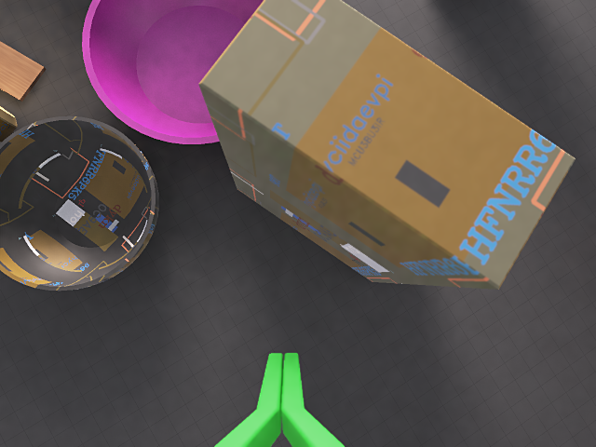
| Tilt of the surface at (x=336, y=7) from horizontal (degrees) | 0 |
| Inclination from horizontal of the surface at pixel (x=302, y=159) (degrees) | 89 |
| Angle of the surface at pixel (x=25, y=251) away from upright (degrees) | 36 |
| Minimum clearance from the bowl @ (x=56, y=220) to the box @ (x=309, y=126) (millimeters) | 46 |
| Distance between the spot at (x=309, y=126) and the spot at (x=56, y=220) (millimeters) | 223 |
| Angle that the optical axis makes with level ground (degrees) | 82 |
